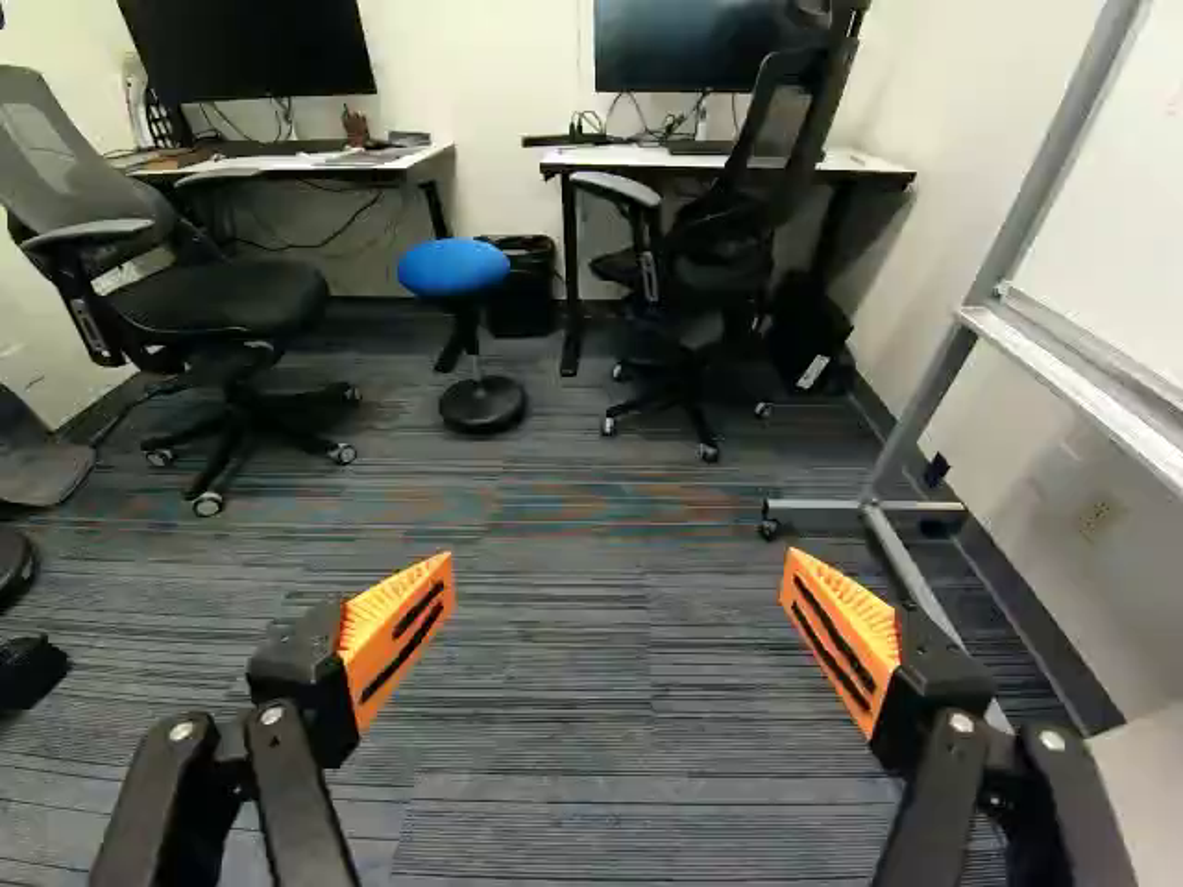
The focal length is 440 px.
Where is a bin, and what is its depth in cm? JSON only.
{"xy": [522, 285], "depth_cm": 203.0}
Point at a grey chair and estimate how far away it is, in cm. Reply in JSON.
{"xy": [206, 296], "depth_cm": 116.4}
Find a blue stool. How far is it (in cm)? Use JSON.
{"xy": [451, 268], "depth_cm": 121.5}
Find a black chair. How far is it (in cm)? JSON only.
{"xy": [684, 257], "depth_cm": 121.1}
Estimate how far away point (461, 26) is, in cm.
157.1
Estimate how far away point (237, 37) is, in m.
1.464
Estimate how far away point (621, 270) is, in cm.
138.2
